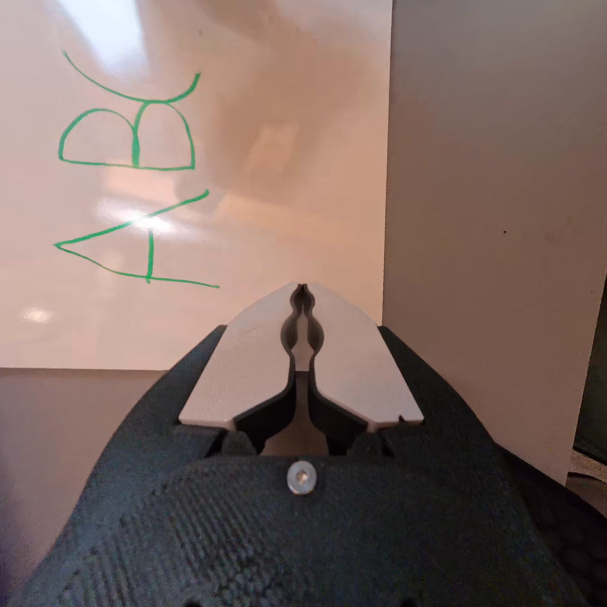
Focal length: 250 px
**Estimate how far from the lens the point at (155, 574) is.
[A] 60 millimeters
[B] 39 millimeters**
B

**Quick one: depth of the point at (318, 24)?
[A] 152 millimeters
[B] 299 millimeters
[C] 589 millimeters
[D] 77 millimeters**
A

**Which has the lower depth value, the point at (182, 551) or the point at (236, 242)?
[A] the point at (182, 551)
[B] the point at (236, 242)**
A

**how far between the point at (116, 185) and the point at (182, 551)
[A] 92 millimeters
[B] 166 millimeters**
B

